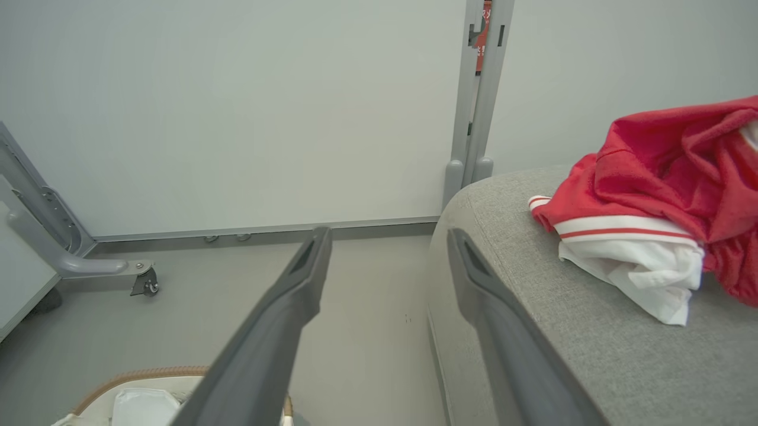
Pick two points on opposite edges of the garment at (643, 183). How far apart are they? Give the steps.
Actual size ≈ 14.3 cm
Endpoints: (643, 112), (643, 307)
Apparent size = 307 − 112 = 195 px
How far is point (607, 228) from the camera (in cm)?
20.2
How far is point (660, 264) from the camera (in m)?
0.177
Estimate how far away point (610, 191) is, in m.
0.216
